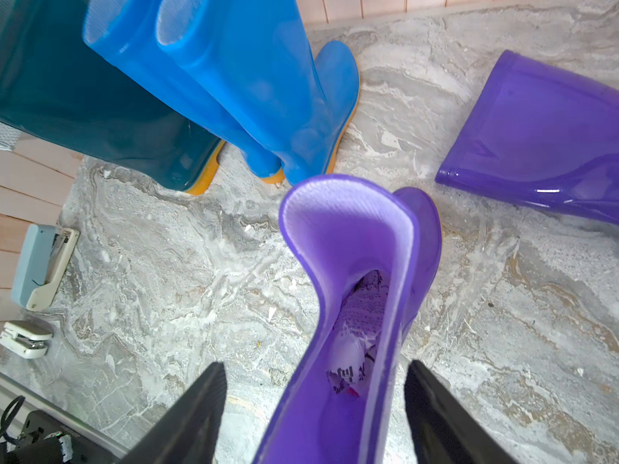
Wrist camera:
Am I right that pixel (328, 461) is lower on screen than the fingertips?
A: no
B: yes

B

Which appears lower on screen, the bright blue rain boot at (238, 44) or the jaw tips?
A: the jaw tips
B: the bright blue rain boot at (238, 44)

A

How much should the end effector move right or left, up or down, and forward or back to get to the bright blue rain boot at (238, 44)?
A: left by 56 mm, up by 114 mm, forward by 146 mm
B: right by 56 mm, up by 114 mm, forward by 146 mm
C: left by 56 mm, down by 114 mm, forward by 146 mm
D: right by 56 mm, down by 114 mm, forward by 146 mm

A

